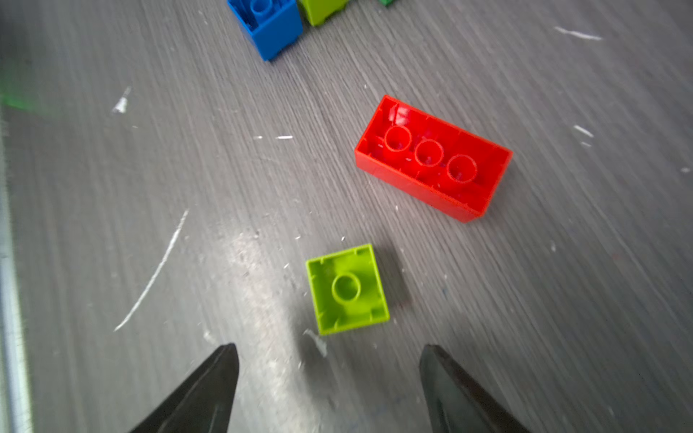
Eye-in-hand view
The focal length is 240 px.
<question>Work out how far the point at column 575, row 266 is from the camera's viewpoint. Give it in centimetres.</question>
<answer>Close to 11.6 cm.</answer>
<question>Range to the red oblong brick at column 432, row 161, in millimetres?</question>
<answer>Its depth is about 124 mm.</answer>
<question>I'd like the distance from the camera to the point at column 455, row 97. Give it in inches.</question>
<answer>Around 5.5 in.</answer>
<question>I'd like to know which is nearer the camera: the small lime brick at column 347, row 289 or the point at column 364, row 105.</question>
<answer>Closer: the small lime brick at column 347, row 289</answer>
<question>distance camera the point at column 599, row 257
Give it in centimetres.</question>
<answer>Around 11.5 cm.</answer>
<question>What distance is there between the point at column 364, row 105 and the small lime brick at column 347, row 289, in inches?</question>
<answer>I get 4.0 in.</answer>
